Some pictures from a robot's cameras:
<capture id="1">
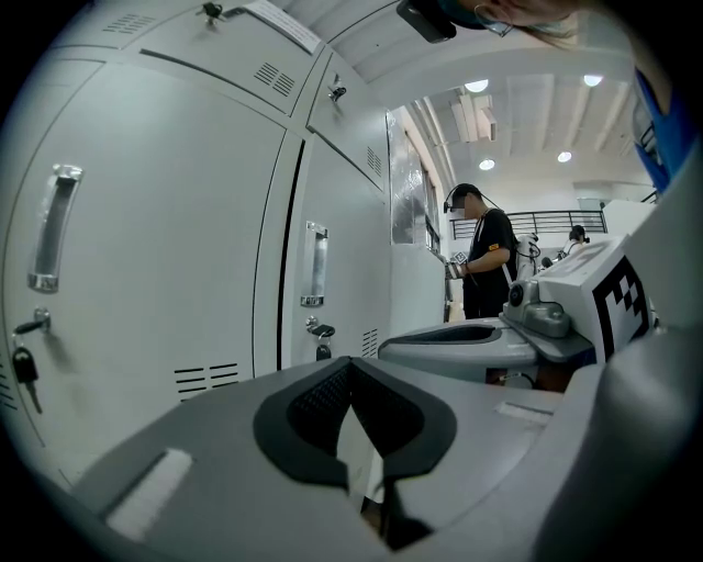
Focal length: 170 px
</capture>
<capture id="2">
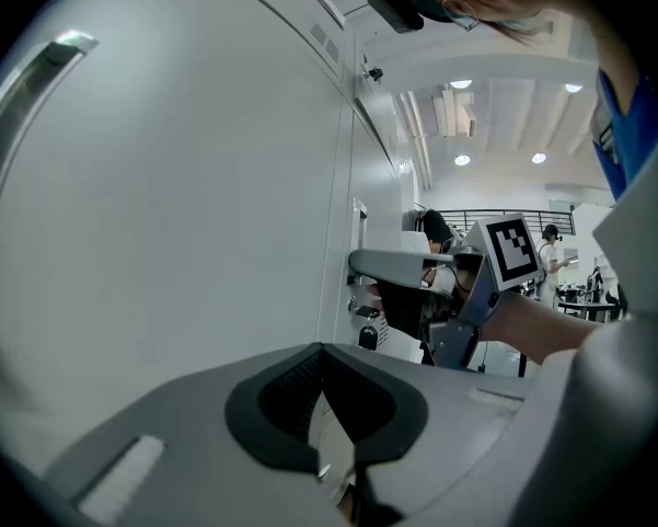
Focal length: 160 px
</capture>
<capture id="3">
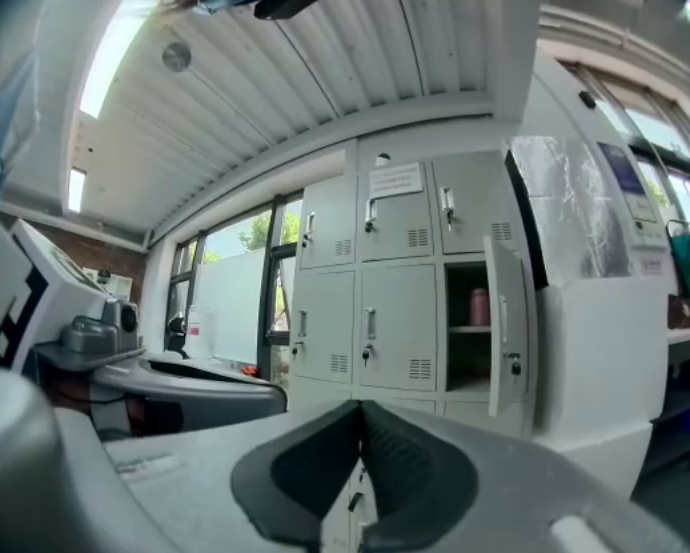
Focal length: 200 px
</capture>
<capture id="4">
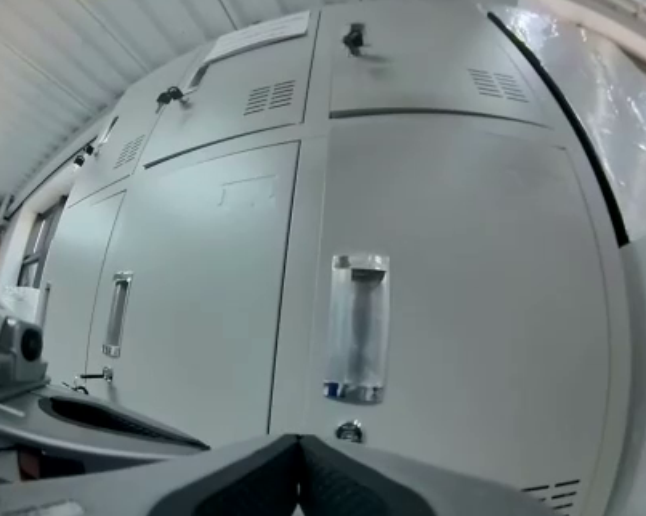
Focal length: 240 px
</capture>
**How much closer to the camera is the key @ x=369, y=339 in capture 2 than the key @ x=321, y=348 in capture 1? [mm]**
31 mm

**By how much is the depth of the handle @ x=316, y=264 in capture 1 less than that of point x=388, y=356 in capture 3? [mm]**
392 mm

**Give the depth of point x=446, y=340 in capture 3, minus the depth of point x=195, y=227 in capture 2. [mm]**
498 mm

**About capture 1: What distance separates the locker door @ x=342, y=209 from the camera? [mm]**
284 mm

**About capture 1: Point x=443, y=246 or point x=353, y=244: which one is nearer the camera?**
point x=353, y=244

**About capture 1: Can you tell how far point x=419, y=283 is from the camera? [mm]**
444 mm

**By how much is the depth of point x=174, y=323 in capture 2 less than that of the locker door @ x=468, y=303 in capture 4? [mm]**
110 mm

